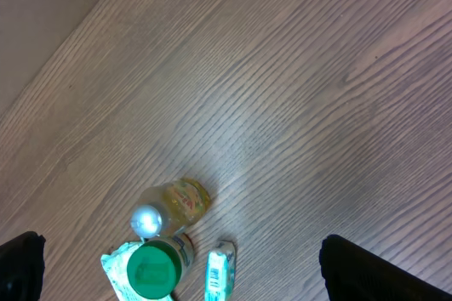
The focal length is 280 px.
fingertip-to-green packet at column 220, row 263 distance - 11 inches
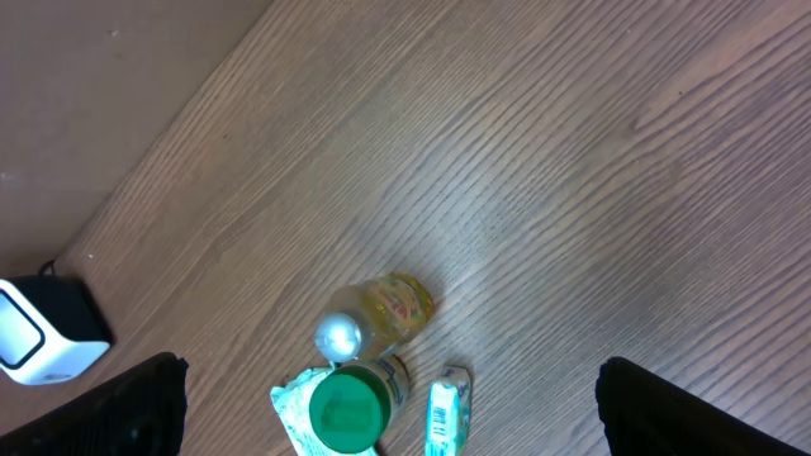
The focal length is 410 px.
fingertip-to-green packet at column 449, row 397 distance - 11 inches
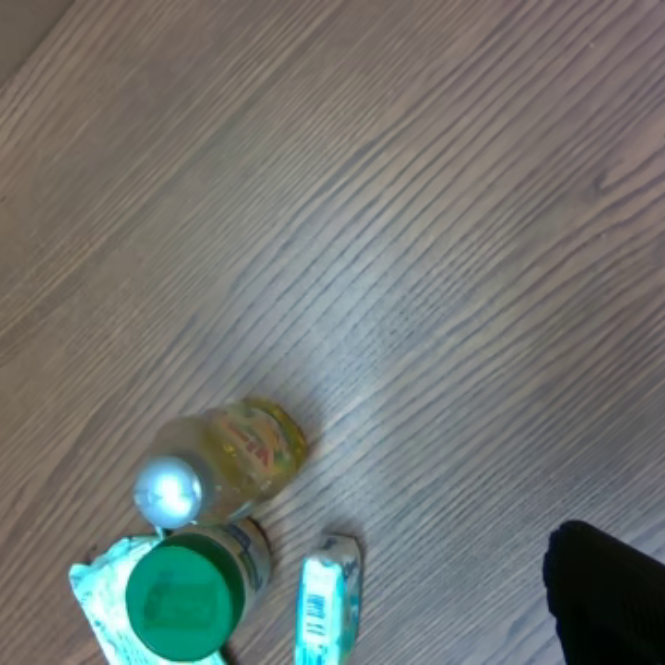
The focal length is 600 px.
fingertip-to-green packet at column 329, row 582 distance - 11 inches
